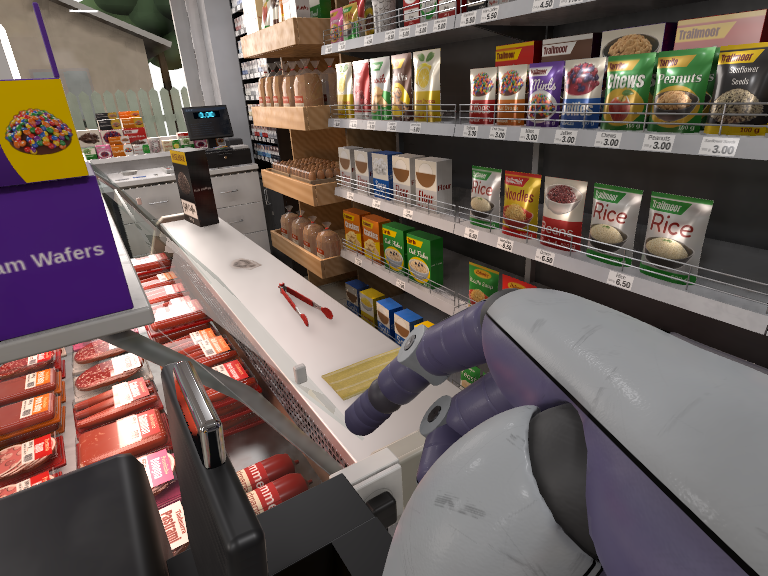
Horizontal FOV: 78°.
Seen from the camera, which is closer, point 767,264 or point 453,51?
point 767,264

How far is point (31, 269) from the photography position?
1.340 ft

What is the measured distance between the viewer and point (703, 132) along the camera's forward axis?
1.005 metres

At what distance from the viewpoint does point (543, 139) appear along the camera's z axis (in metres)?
1.289

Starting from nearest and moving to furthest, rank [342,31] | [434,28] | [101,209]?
[101,209] < [434,28] < [342,31]

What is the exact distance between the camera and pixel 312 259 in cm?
268.3

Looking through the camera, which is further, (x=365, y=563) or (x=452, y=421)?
(x=365, y=563)

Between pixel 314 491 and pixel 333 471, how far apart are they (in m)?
0.412

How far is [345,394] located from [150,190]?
2988 mm

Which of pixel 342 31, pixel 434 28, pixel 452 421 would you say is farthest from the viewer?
pixel 342 31

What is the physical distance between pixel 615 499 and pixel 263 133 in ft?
12.462

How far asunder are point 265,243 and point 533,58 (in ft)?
9.312

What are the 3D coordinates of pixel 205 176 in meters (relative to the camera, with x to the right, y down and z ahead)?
(-0.789, -0.493, 2.084)

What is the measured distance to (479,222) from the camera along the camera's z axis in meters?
1.643

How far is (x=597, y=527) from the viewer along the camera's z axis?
0.065 meters

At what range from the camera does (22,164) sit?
38.0 cm

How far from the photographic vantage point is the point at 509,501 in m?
0.074

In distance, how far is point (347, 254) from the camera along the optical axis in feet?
8.332

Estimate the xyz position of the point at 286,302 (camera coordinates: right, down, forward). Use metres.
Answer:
(-0.272, 0.040, 1.314)

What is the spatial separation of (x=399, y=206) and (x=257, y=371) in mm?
989

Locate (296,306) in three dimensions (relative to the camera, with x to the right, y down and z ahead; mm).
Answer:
(-229, 48, 1231)

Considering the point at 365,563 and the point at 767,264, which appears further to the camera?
the point at 767,264

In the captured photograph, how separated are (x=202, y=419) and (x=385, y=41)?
188.4cm
